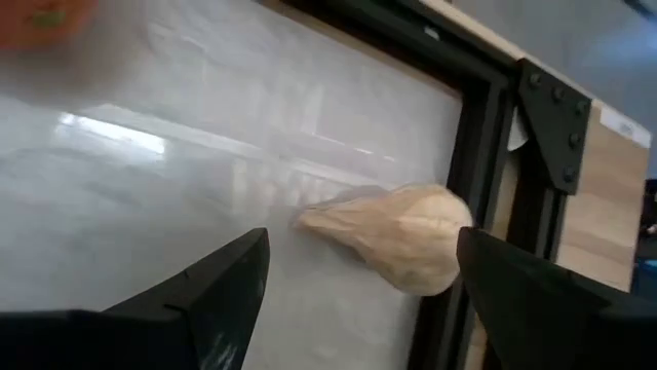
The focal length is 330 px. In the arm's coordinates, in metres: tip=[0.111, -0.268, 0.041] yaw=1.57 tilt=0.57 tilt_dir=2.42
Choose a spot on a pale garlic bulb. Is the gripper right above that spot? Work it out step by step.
Pale garlic bulb: pixel (406, 238)
Spot straight below the gripper: (349, 242)
Offset right in the image ≈ 0.015 m
Offset up in the image ≈ 0.002 m
Image right, in the arm's axes = (cos(yaw), sin(yaw)) = (cos(1.57), sin(1.57)) = (0.001, 1.000)
Image up, in the arm's axes = (-sin(yaw), cos(yaw)) = (-1.000, 0.001)
Move = offset right × image right + offset up × image up = 0.015 × (0.001, 1.000) + 0.002 × (-1.000, 0.001) = (-0.002, 0.015) m
Target = tip + move = (0.111, -0.268) + (-0.002, 0.015) = (0.109, -0.253) m
Distance to move = √((-0.002)² + 0.015²) = 0.015 m
Lined up (within 0.02 m)? 0.015 < 0.02, so yes
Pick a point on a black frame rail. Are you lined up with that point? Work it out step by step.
Black frame rail: pixel (482, 154)
Spot straight below the gripper: (349, 242)
Offset right in the image ≈ 0.077 m
Offset up in the image ≈ 0.038 m
Image right, in the arm's axes = (cos(yaw), sin(yaw)) = (cos(1.57), sin(1.57)) = (0.001, 1.000)
Image up, in the arm's axes = (-sin(yaw), cos(yaw)) = (-1.000, 0.001)
Move = offset right × image right + offset up × image up = 0.077 × (0.001, 1.000) + 0.038 × (-1.000, 0.001) = (-0.038, 0.077) m
Target = tip + move = (0.111, -0.268) + (-0.038, 0.077) = (0.073, -0.191) m
Distance to move = √((-0.038)² + 0.077²) = 0.086 m
Lined up (within 0.02 m)? 0.086 ≥ 0.02, so no
